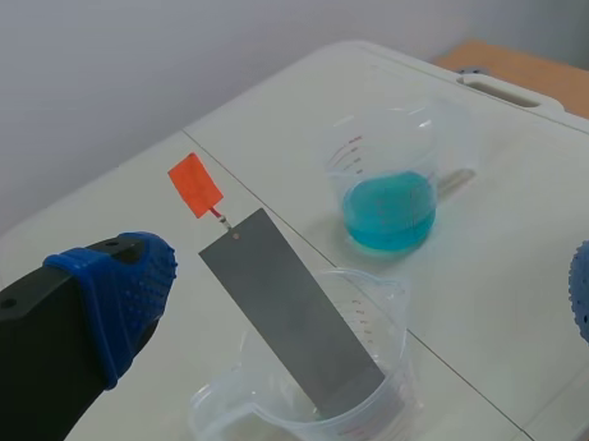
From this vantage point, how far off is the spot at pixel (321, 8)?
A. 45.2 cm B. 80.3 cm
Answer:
B. 80.3 cm
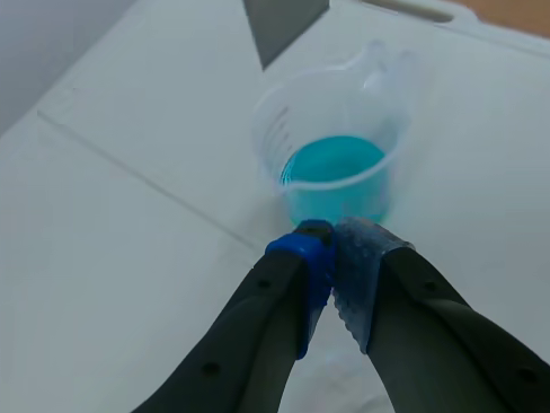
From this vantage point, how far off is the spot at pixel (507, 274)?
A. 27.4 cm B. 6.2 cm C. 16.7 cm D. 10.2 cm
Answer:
A. 27.4 cm
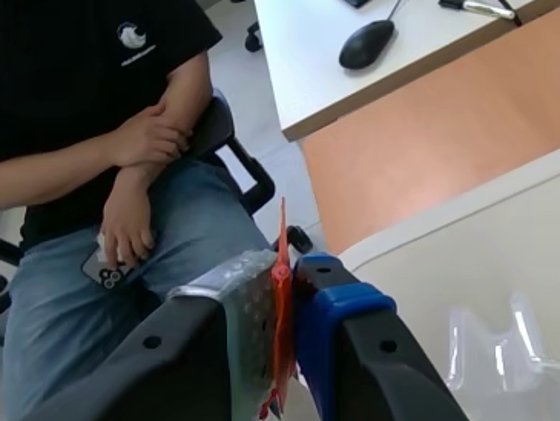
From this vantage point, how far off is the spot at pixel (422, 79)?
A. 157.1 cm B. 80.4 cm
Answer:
B. 80.4 cm
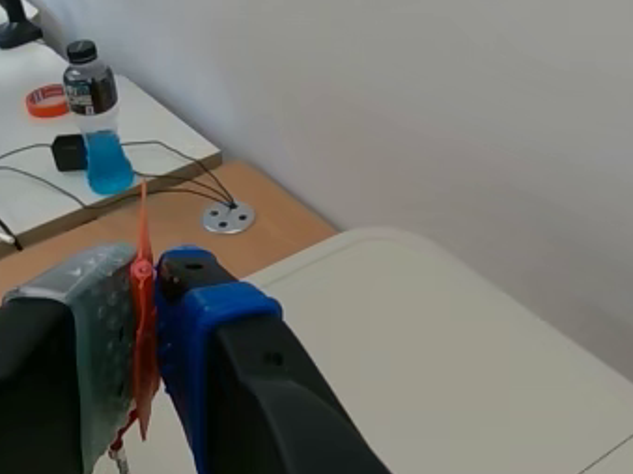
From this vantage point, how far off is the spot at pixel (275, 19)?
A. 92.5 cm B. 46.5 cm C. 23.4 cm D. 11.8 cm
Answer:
A. 92.5 cm
